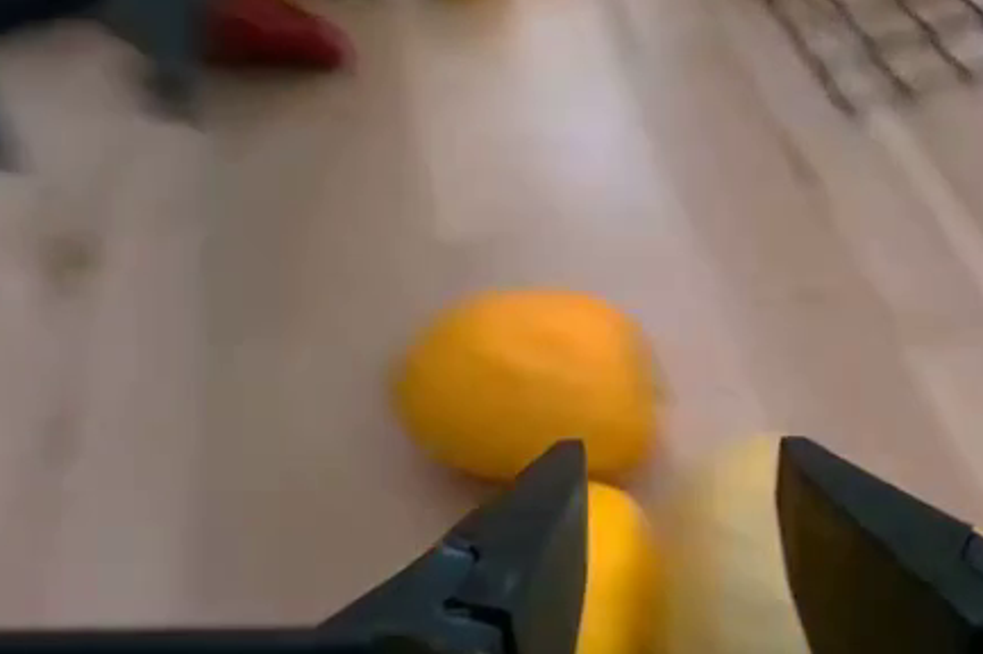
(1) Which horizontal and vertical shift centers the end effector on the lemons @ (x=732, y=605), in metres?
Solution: right 0.016 m, then down 0.048 m
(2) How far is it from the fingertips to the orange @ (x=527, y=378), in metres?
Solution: 0.088 m
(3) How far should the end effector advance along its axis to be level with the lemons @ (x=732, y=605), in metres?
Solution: 0.030 m
